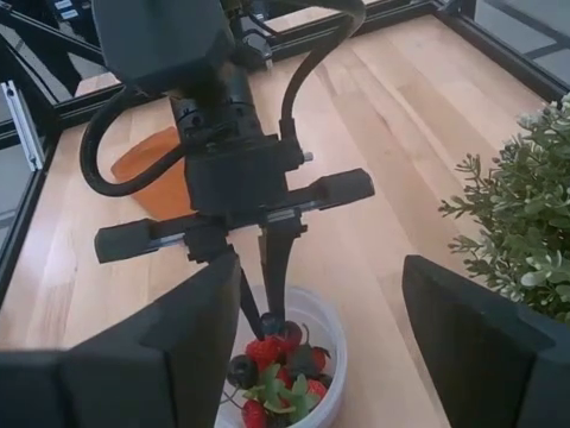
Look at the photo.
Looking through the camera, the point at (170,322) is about six centimetres away.
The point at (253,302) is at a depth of twenty-six centimetres.
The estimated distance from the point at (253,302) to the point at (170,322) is twenty centimetres.
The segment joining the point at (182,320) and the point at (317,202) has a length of twenty centimetres.
